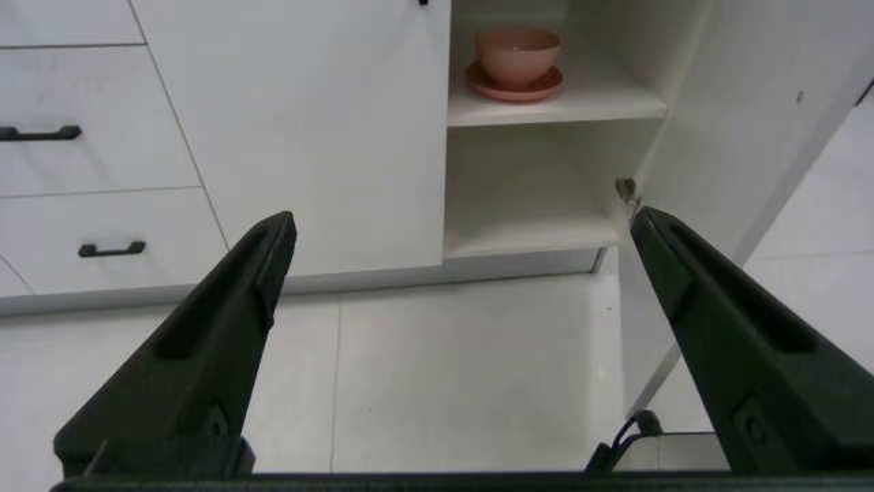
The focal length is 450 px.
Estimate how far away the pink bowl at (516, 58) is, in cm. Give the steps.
Real span: about 12.6 cm
Opposite edges: (478, 58), (555, 58)
Apparent span = 555 - 478 = 77 px
Distance = focal length * real span / apparent span = 450 * 12.6 / 77 = 73.6 cm
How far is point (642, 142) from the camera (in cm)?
80.9
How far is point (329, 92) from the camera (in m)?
0.622
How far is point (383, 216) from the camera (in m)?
0.770
